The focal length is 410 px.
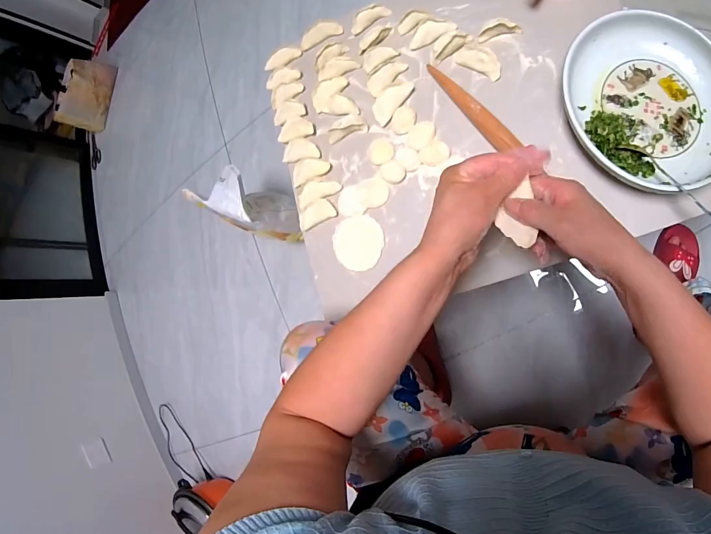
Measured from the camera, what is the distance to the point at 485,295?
81.4 cm

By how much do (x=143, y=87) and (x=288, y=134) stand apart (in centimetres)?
121.0

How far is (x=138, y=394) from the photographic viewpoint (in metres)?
1.336

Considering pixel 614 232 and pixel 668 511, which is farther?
pixel 614 232

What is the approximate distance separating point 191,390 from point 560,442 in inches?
46.36

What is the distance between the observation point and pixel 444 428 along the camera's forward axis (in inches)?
19.55

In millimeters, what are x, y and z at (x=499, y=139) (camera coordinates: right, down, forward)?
(173, -158, 458)

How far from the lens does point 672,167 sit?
0.364m

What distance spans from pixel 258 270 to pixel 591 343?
829mm

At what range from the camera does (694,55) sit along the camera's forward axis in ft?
1.087

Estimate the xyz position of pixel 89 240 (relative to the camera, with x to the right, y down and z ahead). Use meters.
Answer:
(-1.112, -0.098, 1.407)

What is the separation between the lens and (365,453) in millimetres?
442

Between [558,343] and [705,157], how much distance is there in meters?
0.499

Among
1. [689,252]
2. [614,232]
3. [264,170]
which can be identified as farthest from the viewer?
[264,170]

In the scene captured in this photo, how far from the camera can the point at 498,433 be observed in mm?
448

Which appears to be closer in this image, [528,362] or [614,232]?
[614,232]

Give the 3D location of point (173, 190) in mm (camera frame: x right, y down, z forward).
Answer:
(-616, -246, 1244)

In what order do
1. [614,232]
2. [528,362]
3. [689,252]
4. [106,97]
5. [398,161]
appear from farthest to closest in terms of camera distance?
[106,97] > [528,362] > [689,252] > [398,161] > [614,232]

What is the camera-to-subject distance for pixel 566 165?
44.3 cm

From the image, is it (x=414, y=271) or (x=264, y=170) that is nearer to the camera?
(x=414, y=271)

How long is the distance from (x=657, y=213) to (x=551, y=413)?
0.552 metres

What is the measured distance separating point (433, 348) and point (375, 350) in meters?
0.503

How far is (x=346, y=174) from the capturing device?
575 mm
